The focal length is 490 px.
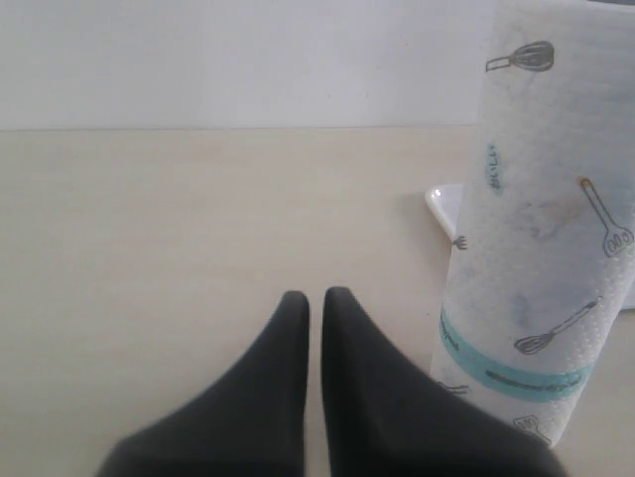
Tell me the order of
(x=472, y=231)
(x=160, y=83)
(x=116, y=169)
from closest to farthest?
(x=472, y=231) → (x=116, y=169) → (x=160, y=83)

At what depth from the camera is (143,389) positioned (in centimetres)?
31.4

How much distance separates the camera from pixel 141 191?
20.44 inches

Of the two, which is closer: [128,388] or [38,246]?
[128,388]

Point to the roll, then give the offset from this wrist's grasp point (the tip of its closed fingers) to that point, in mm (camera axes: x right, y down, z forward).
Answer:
(541, 229), offset (89, -27, 78)

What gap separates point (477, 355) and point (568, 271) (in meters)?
0.071

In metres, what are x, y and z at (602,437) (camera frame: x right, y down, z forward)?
(0.171, 0.131, 0.293)

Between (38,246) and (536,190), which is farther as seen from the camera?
(38,246)

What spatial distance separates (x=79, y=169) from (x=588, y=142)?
1.732 ft

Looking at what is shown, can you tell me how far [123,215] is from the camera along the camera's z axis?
48.0 centimetres

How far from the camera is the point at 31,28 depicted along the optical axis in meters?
0.573

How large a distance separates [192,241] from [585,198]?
339 mm

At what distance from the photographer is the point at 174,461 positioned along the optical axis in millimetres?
50

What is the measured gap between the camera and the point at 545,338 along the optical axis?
8.85 inches

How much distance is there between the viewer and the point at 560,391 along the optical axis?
244 millimetres

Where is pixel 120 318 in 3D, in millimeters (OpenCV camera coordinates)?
(-145, 76, 365)

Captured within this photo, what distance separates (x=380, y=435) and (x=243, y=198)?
1.521 feet

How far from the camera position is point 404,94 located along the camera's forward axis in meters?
0.657
